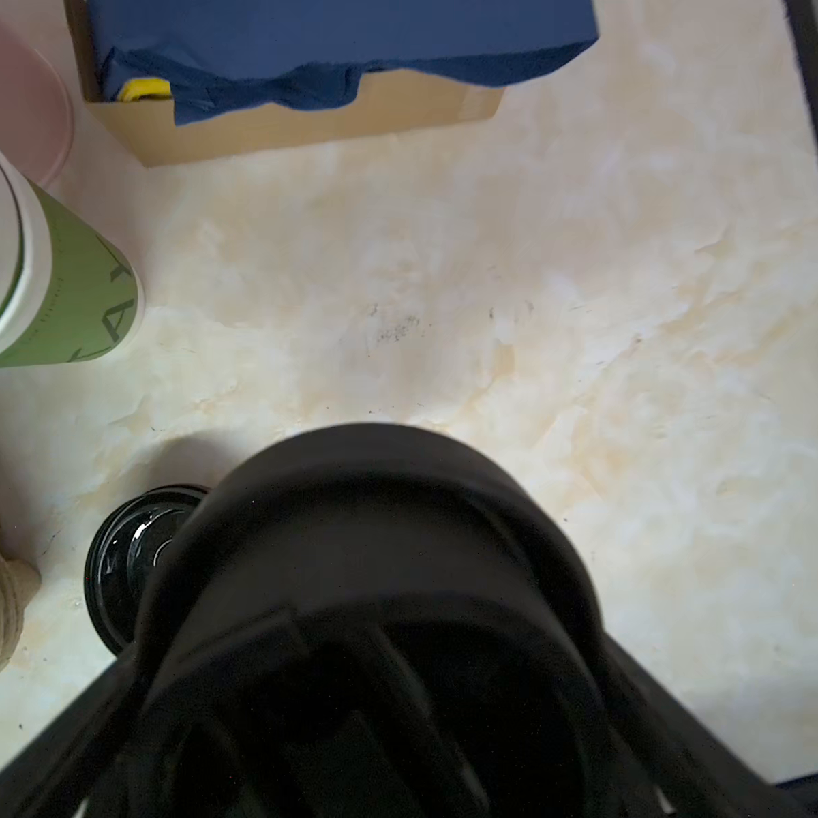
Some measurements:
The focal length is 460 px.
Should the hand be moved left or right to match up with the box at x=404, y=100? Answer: right
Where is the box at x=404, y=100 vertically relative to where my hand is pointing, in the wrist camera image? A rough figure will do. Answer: up by 11 cm
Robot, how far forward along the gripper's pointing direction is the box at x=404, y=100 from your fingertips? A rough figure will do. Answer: 21 cm
